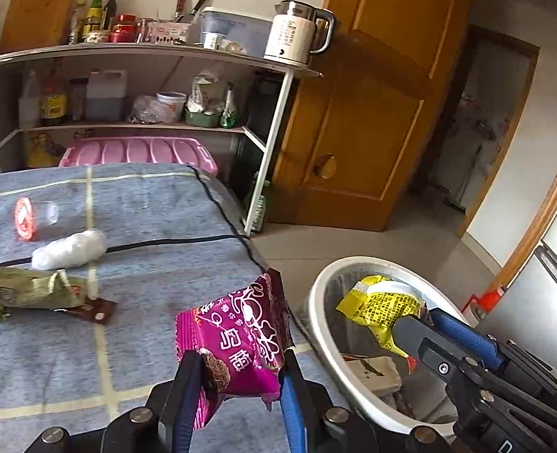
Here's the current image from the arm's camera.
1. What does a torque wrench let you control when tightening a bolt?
How much turning force is applied
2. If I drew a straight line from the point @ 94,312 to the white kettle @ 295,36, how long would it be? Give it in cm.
95.6
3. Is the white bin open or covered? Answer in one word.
Open
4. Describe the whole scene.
Two black grippers hold snack packets, one purple and one yellow, near a table with a grey-blue cover and a white bin. Behind the table is a shelf rack crowded with bottles, tubs and a kettle. A brown wooden door and a doorway are at the back of the room.
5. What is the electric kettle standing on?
The kettle is standing on the top shelf of the rack.
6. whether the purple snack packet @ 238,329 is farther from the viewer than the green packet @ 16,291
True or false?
False.
